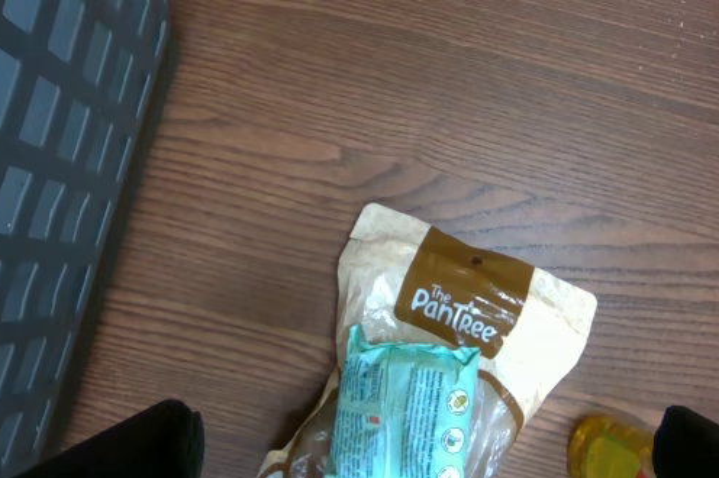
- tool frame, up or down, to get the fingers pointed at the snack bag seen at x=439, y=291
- down
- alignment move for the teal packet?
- 10 millimeters left, 116 millimeters down
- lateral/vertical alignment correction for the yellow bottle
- 104 millimeters right, 139 millimeters down
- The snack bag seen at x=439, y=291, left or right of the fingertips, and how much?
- 11 millimeters right
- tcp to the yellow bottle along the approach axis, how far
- approximately 110 millimeters
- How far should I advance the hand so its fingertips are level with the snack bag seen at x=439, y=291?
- approximately 164 millimeters
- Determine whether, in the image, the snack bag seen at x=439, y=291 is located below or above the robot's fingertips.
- above
